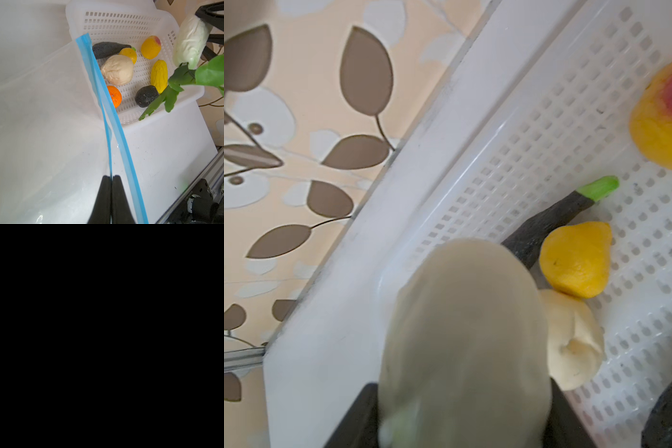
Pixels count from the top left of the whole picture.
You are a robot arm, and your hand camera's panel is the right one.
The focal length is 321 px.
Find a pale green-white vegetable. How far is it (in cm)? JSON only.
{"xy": [464, 333], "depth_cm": 7.5}
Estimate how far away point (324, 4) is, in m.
0.34
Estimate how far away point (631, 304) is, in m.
0.25
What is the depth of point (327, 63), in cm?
39.0
